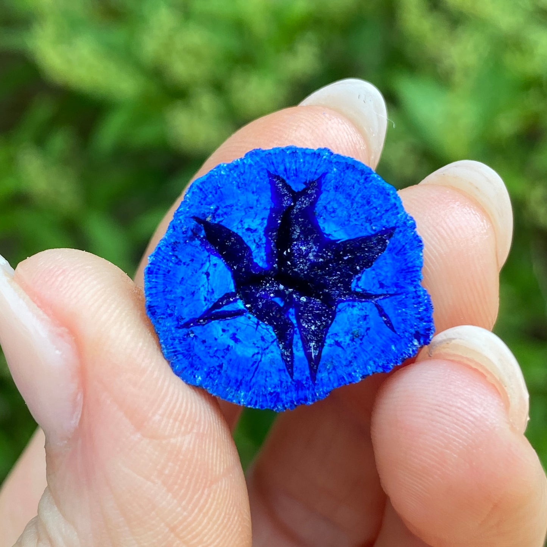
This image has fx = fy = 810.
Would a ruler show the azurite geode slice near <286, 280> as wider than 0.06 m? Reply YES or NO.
NO
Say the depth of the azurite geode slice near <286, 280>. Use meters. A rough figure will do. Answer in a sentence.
The camera is separated from the azurite geode slice near <286, 280> by 0.08 m.
